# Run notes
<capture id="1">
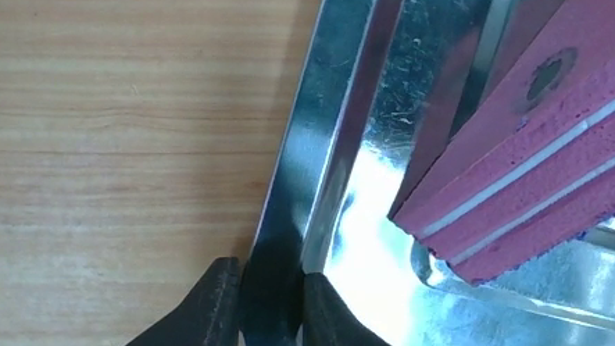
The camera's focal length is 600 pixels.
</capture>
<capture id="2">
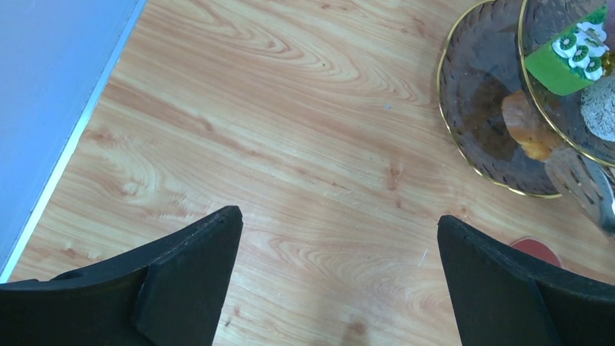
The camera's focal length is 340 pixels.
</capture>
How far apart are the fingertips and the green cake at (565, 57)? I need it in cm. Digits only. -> 23.6
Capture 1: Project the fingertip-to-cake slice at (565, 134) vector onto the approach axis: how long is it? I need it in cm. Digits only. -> 0.9
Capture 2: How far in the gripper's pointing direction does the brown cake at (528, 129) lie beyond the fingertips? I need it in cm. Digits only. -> 15.6
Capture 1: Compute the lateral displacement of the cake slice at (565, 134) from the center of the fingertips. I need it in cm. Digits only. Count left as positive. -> -6.0
